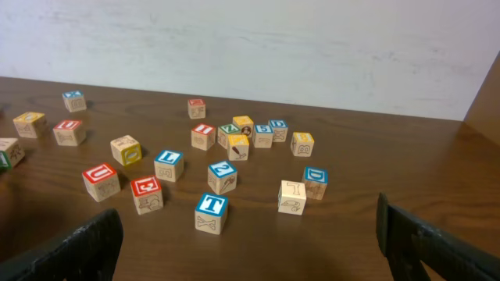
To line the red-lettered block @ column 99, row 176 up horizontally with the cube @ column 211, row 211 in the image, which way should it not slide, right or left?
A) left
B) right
A)
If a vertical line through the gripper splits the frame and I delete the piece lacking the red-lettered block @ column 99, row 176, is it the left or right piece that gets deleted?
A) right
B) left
A)
